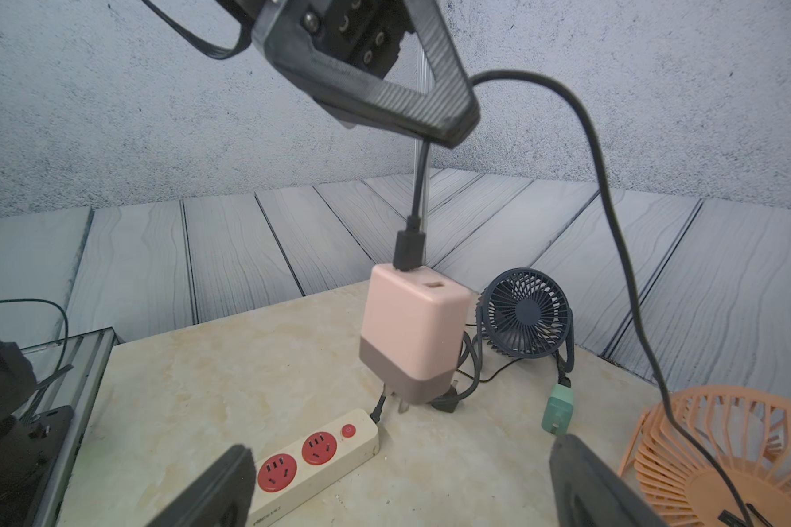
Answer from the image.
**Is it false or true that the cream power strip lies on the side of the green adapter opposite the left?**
false

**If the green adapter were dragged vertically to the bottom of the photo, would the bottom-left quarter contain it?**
no

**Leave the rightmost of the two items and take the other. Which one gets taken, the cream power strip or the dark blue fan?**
the cream power strip

